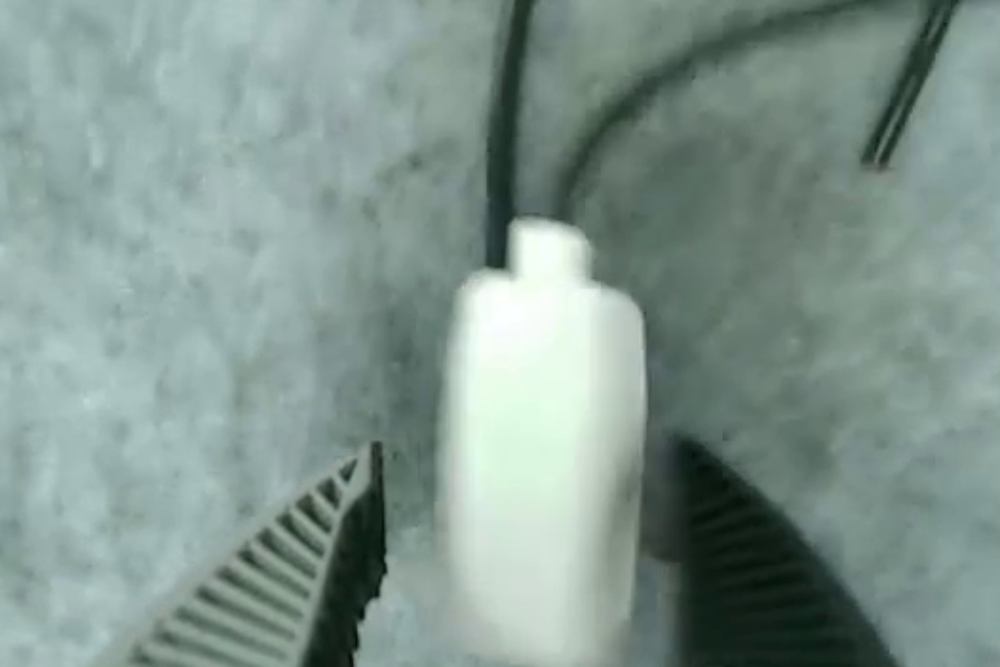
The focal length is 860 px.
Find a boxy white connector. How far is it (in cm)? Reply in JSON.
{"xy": [544, 403], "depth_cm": 10.7}
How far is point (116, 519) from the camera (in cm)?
13.2
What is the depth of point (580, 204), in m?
0.133
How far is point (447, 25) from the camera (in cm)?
12.9
